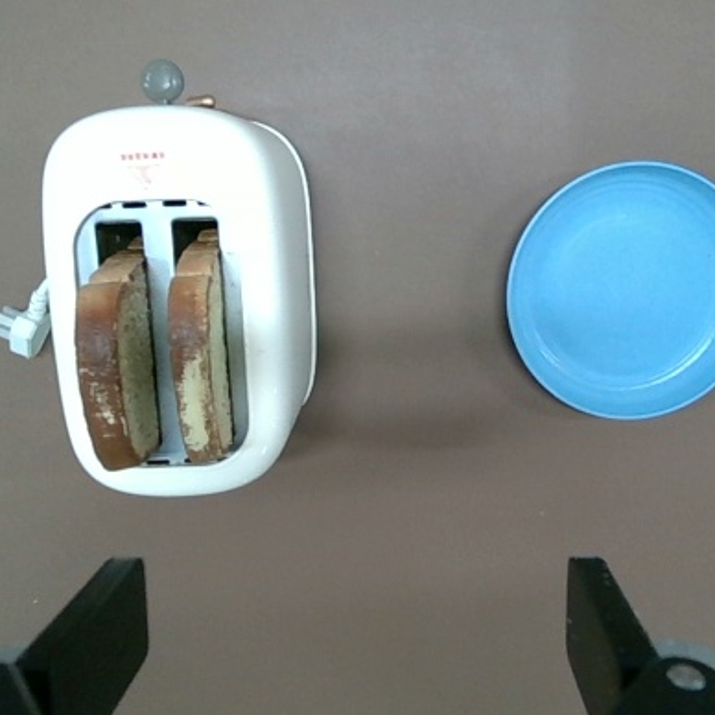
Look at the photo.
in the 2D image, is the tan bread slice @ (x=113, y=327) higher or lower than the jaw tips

higher

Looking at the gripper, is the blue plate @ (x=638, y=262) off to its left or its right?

right

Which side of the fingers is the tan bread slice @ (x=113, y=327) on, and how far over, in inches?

5.0 in to the left

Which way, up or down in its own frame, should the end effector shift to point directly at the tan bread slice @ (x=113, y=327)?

up

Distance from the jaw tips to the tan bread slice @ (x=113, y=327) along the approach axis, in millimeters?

176 mm

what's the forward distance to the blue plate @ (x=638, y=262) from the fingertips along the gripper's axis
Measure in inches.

15.7 in

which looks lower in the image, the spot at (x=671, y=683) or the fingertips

the spot at (x=671, y=683)

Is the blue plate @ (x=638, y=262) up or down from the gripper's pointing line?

up

